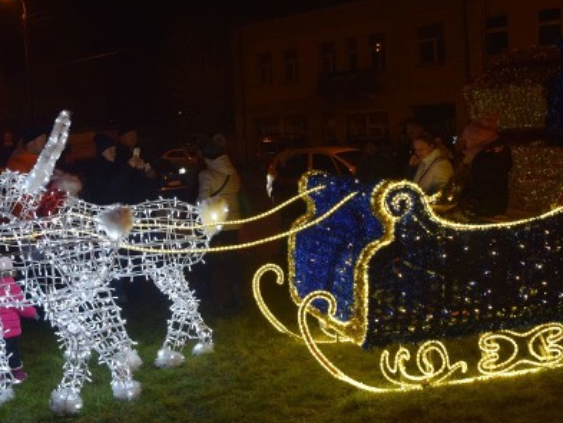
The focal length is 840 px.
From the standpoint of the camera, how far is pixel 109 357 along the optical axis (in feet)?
19.6

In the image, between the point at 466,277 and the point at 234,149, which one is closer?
the point at 466,277

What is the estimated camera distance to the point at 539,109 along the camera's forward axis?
7.09m

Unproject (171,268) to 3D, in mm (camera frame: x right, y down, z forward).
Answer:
(-857, 445, 6548)

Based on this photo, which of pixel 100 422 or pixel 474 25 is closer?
pixel 100 422

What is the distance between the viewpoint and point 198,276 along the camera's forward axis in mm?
8842

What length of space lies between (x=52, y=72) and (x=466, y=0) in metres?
26.1

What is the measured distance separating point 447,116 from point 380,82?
3488 millimetres

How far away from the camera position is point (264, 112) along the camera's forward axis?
3877cm

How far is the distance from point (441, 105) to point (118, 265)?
2716 centimetres

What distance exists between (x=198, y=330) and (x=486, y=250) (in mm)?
2573

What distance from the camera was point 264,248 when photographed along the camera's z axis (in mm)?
12398

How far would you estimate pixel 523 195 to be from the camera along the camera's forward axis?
6.88m

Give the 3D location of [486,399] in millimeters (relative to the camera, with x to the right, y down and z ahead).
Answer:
(1351, 1238, 5570)

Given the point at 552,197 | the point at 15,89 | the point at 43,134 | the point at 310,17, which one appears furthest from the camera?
the point at 15,89

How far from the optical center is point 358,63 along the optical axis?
34.6 m

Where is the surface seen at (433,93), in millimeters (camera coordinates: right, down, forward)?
(5707, -4414, 31874)

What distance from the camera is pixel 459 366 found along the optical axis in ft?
18.6

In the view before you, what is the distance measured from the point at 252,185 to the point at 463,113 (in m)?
8.53

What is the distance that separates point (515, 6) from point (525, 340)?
2491 cm

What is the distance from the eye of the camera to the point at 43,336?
7.97m

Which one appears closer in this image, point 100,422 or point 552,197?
point 100,422

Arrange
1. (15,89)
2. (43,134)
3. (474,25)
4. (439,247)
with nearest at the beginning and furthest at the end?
(439,247) → (43,134) → (474,25) → (15,89)
